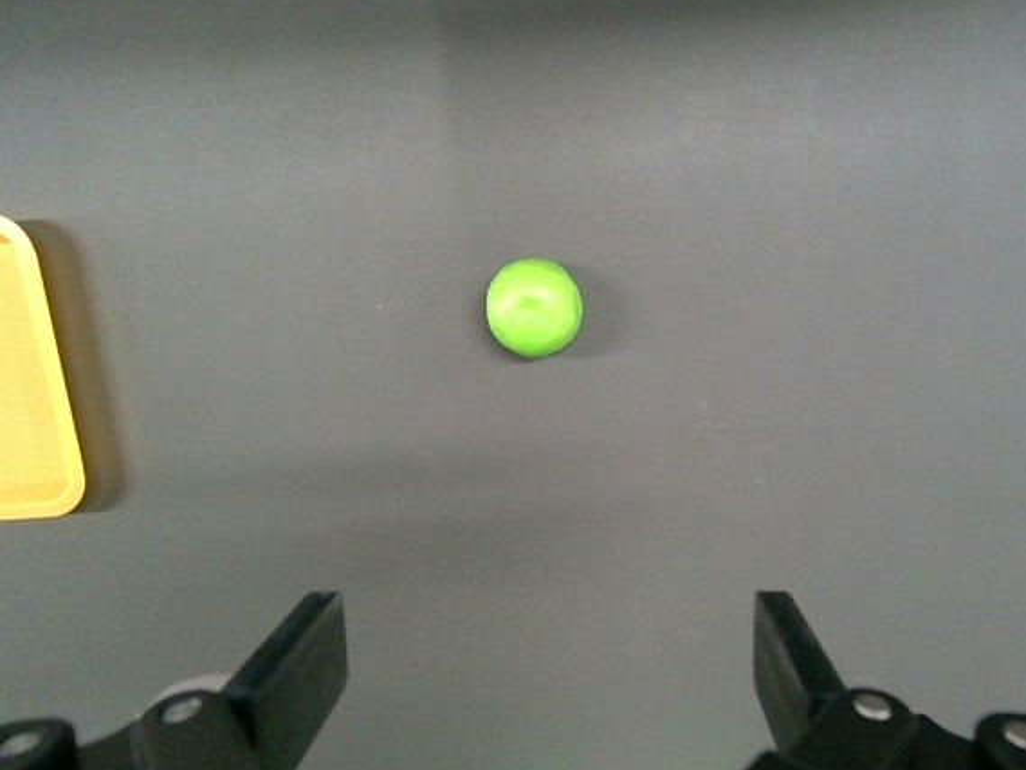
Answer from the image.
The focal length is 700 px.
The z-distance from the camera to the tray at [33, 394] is 622 mm.
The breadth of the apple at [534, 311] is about 76 mm.
